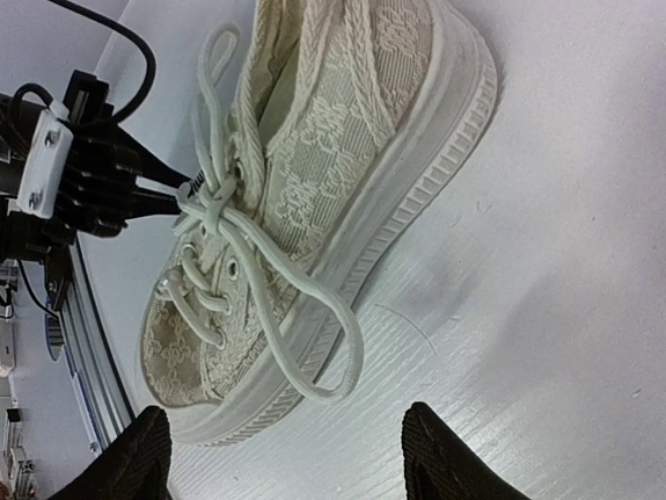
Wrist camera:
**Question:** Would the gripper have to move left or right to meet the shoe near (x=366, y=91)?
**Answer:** Hmm, right.

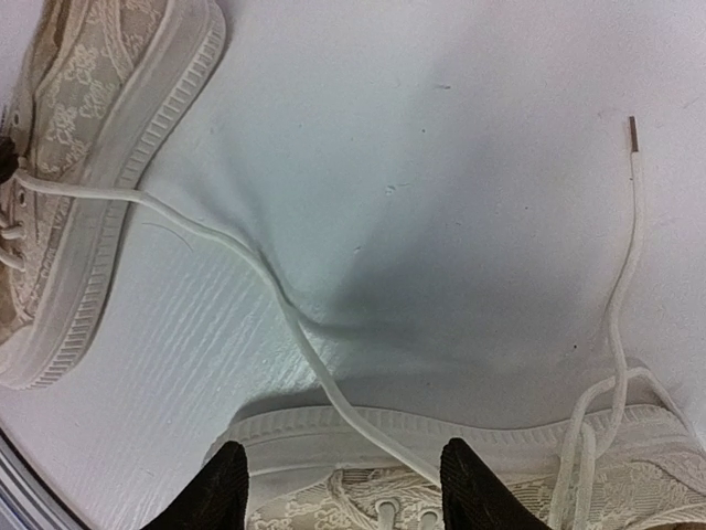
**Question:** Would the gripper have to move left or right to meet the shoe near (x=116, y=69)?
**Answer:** Hmm, left.

